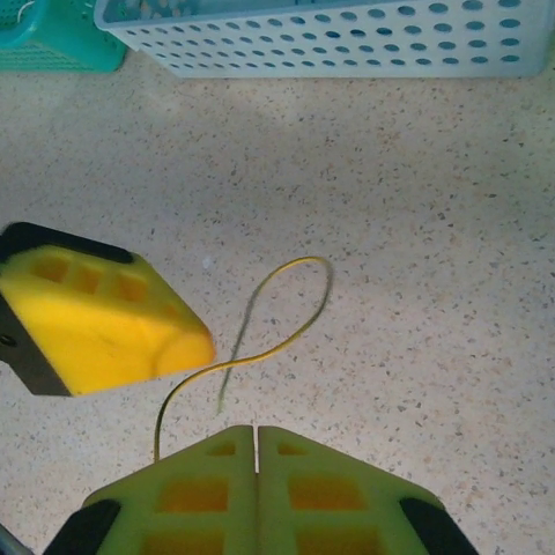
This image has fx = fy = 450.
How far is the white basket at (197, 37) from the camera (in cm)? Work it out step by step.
True size ≈ 26.8 cm
Edges: (119, 38), (549, 38)
Size in the image = 549 − 119 = 430 px
Depth = focal length × true size / size in the image = 450 × 26.8 / 430 = 28.0 cm
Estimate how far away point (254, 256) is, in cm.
32.1
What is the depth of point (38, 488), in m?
0.396
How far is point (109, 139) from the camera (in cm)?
41.8
